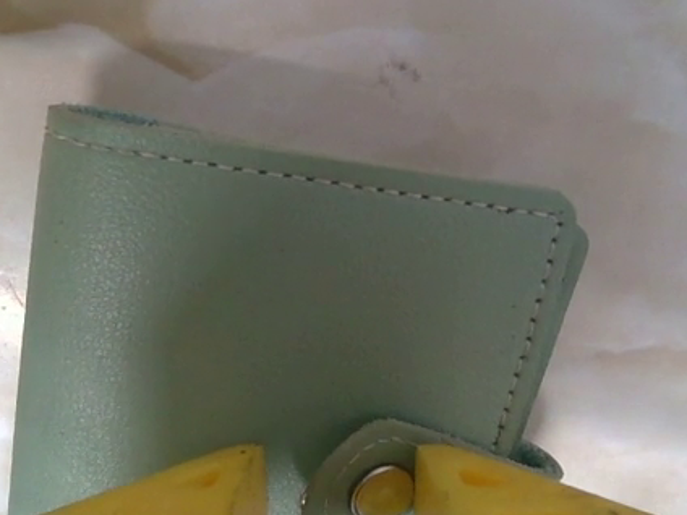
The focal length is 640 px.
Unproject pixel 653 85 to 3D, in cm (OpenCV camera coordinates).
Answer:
(4.7, -2.6, 9.6)

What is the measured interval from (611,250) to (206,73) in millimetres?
70

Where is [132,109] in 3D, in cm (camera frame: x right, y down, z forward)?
(-3.0, -2.1, 9.1)

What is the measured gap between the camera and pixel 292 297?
0.084 m

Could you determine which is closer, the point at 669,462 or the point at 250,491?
the point at 250,491

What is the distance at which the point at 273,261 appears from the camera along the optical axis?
82 mm

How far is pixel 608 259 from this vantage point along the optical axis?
0.345 feet

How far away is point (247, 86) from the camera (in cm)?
9.1

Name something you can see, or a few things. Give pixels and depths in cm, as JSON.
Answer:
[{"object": "pale marbled counter", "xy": [661, 33], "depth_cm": 9.3}]

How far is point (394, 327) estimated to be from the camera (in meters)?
0.087

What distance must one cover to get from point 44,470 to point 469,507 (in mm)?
59

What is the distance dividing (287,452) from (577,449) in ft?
0.188

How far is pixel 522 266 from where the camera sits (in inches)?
3.45

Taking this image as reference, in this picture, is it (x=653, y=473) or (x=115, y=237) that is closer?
(x=115, y=237)

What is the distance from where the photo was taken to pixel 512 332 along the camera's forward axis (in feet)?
0.297

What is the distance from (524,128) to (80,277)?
0.067 meters

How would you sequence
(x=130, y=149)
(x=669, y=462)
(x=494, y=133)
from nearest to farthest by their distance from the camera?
(x=130, y=149), (x=494, y=133), (x=669, y=462)

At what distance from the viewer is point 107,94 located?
90mm
